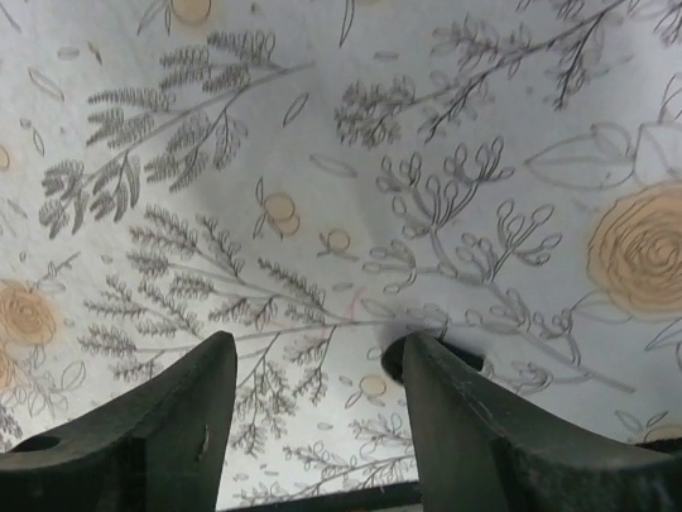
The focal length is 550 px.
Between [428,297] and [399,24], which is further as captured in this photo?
[428,297]

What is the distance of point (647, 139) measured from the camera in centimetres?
13.7

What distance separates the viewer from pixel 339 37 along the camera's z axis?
0.464 feet

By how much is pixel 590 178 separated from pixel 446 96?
1.69 inches

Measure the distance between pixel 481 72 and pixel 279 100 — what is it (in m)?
0.054

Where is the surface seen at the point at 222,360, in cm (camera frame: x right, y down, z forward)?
(-2.8, 2.5, 12.9)

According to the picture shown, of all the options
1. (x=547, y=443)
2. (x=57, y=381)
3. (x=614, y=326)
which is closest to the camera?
(x=547, y=443)

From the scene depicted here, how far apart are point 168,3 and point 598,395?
0.170m

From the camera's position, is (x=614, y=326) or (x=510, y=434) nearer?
(x=510, y=434)

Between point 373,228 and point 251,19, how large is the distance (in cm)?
6.5

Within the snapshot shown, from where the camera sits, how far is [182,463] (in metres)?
0.092

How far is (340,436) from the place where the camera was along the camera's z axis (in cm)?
20.1

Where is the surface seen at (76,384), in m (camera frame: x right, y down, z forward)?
(-0.110, 0.053, 0.220)

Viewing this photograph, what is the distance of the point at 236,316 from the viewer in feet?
0.613

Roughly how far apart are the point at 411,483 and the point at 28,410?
169 mm

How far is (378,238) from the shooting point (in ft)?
0.536

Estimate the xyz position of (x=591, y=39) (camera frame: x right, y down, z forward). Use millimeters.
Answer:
(58, -50, 130)

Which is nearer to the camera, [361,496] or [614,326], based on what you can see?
[614,326]

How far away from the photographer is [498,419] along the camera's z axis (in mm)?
85

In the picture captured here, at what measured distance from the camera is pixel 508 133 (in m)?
0.143

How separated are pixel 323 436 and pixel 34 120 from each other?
147mm

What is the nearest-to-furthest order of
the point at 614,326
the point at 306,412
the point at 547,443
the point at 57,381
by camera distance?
the point at 547,443, the point at 614,326, the point at 306,412, the point at 57,381

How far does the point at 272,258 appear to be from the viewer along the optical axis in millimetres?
174
